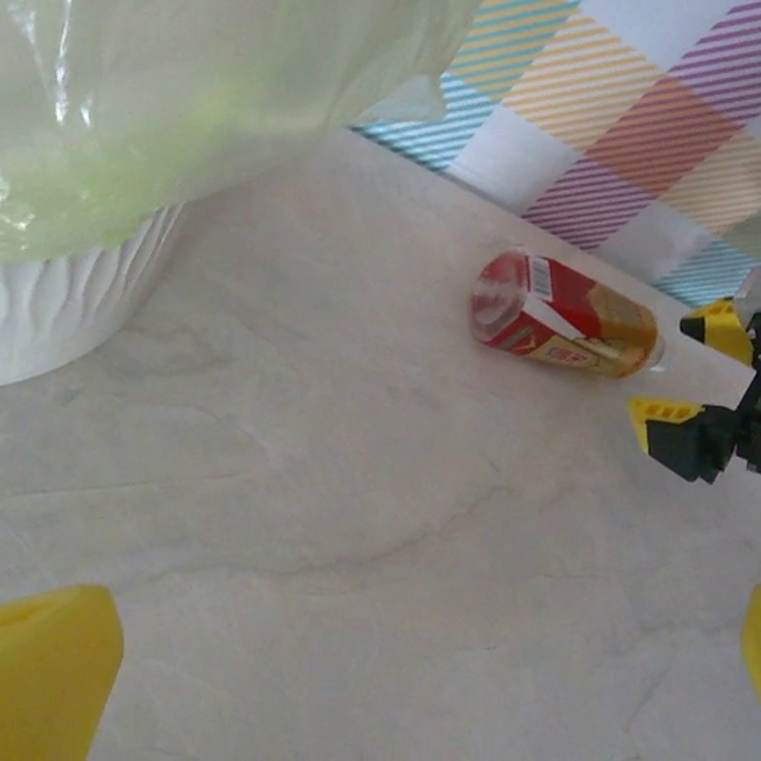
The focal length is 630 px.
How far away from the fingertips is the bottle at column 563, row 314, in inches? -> Approx. 14.4 inches
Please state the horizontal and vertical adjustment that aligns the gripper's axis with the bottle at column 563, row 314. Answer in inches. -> Right: 3.8 inches, down: 3.0 inches
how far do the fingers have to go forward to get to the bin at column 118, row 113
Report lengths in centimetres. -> Approx. 9.7 centimetres
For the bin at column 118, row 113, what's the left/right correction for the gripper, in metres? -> Left: 0.076 metres
